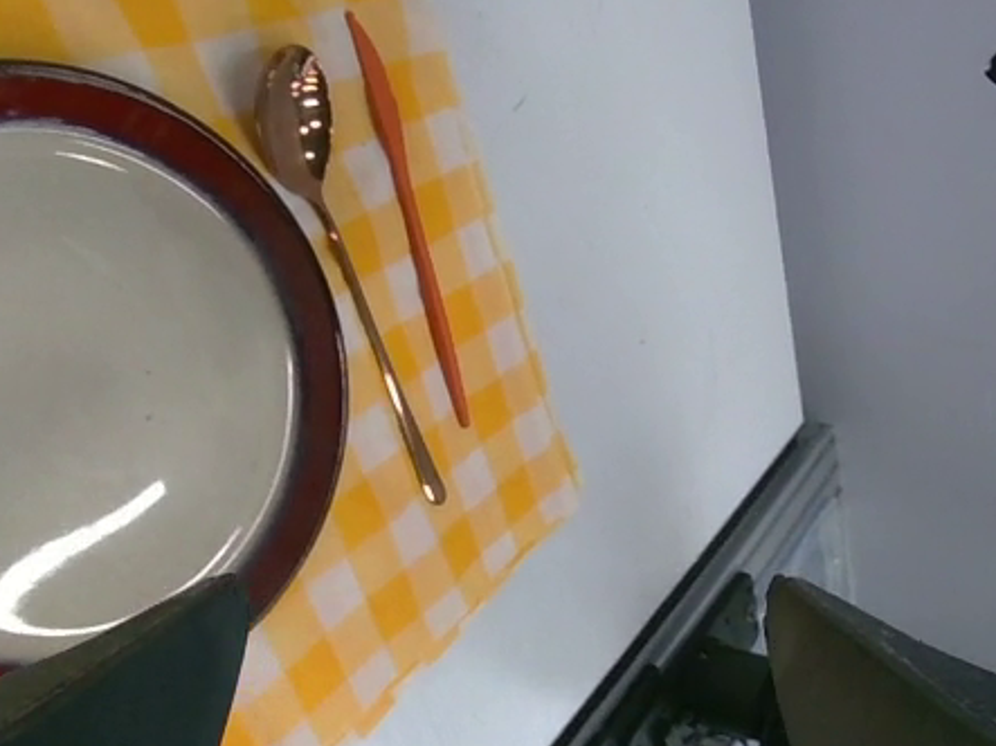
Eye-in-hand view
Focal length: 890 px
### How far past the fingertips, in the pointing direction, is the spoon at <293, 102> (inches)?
9.1 in

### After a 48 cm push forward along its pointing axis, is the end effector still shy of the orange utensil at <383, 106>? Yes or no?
no

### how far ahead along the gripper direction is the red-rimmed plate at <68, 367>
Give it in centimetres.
12.9 cm

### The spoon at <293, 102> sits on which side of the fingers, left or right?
left

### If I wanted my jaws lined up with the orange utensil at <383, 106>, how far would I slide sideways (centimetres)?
left: 5.3 cm

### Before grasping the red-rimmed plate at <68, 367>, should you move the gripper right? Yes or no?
no

